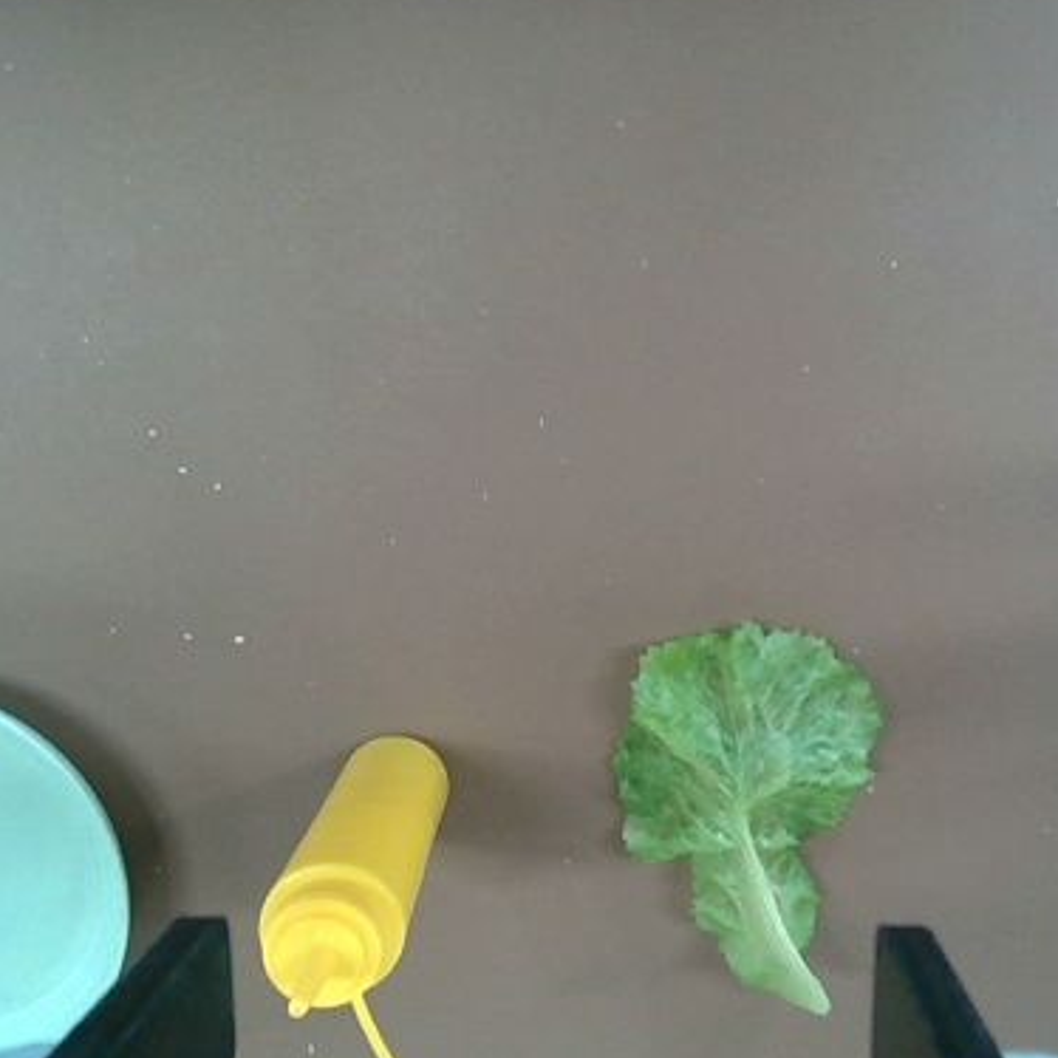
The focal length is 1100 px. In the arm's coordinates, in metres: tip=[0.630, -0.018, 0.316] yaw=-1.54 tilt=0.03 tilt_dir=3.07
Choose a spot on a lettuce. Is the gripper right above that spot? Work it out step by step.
Lettuce: at (751, 731)
Where the gripper would land: (605, 580)
Offset right in the picture ≈ 0.062 m
Offset up in the picture ≈ -0.065 m
Picture right, in the arm's axes = (cos(yaw), sin(yaw)) = (cos(-1.54), sin(-1.54)) = (0.031, -1.000)
Picture up, in the arm's axes = (-sin(yaw), cos(yaw)) = (1.000, 0.031)
Move = offset right × picture right + offset up × picture up = 0.062 × (0.031, -1.000) + (-0.065) × (1.000, 0.031) = (-0.063, -0.064) m
New position = tip + move = (0.630, -0.018) + (-0.063, -0.064) = (0.567, -0.082) m
Length of the move = √((-0.063)² + (-0.064)²) = 0.090 m
Lined up (within 0.02 m)? 0.090 ≥ 0.02, so no
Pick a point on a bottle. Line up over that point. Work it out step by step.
Bottle: at (335, 915)
Where the gripper would land: (605, 580)
Offset right in the picture ≈ -0.084 m
Offset up in the picture ≈ -0.080 m
Picture right, in the arm's axes = (cos(yaw), sin(yaw)) = (cos(-1.54), sin(-1.54)) = (0.031, -1.000)
Picture up, in the arm's axes = (-sin(yaw), cos(yaw)) = (1.000, 0.031)
Move = offset right × picture right + offset up × picture up = -0.084 × (0.031, -1.000) + (-0.080) × (1.000, 0.031) = (-0.083, 0.082) m
New position = tip + move = (0.630, -0.018) + (-0.083, 0.082) = (0.547, 0.064) m
Length of the move = √((-0.083)² + 0.082²) = 0.117 m
Lined up before the move (within 0.02 m)? 0.117 ≥ 0.02, so no
